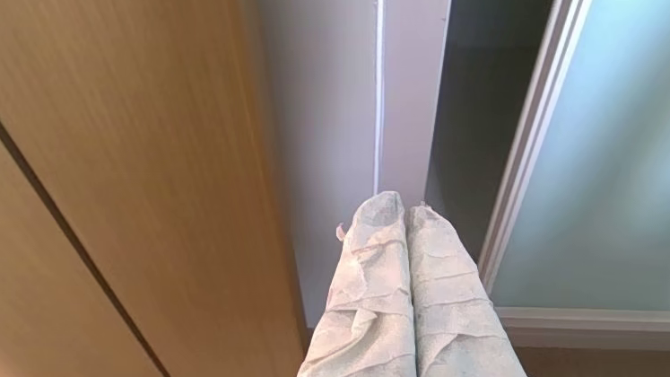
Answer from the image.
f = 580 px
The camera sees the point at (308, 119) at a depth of 493 mm.
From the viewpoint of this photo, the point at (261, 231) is 415 mm away.
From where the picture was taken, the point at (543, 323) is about 818 mm away.
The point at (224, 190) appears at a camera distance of 383 mm.
